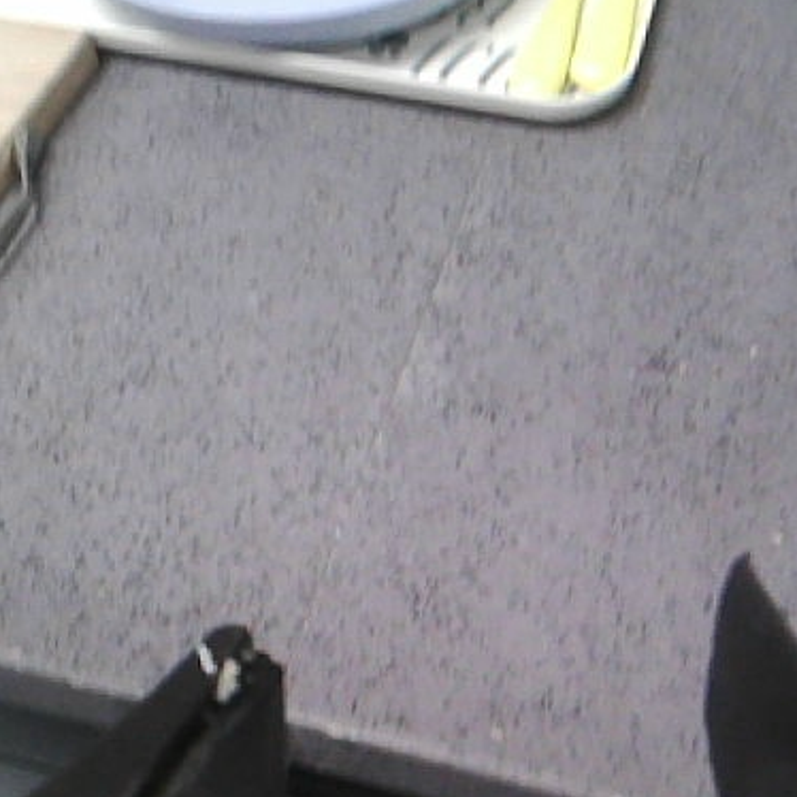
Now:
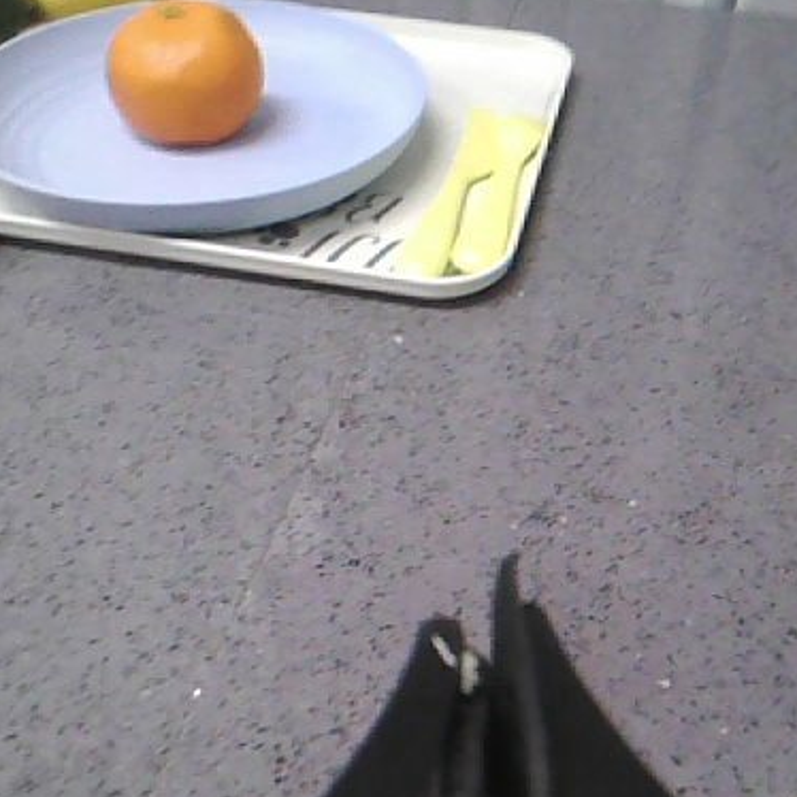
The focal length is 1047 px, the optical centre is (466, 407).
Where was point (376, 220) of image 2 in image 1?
[489, 24]
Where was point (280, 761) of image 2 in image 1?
[416, 598]
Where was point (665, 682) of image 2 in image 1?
[778, 538]
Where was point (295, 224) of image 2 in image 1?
[404, 31]
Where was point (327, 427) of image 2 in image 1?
[445, 264]
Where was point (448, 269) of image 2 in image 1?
[566, 86]
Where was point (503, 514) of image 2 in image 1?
[622, 361]
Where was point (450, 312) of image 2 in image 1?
[568, 134]
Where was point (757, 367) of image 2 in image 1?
out of view
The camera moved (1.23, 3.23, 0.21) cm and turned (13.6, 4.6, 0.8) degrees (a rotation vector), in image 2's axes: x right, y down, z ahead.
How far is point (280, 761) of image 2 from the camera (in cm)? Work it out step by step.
In image 1: (416, 598)
Lens distortion: small
Without the rotation = (416, 598) rotated by (-13.6, -4.6, -0.8) degrees = (328, 876)
Disparity in y = 876 - 761 = 115 px
Pixels from centre = 876 - 407 = 469 px
Depth = (focal length * move down - pixels from centre * move ahead) / disparity = (1047 * 3.23 - 469 * 0.21) / 115 = (3381.81 - 98.49) / 115 = 3283.32 / 115 = 28.6 cm
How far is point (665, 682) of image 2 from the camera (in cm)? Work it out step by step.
In image 1: (778, 538)
Lens distortion: small
Without the rotation = (778, 538) rotated by (-13.6, -4.6, -0.8) degrees = (707, 794)
Disparity in y = 794 - 682 = 112 px
Pixels from centre = 794 - 407 = 387 px
Depth = (focal length * move down - pixels from centre * move ahead) / disparity = (1047 * 3.23 - 387 * 0.21) / 112 = (3381.81 - 81.27) / 112 = 3300.54 / 112 = 29.5 cm
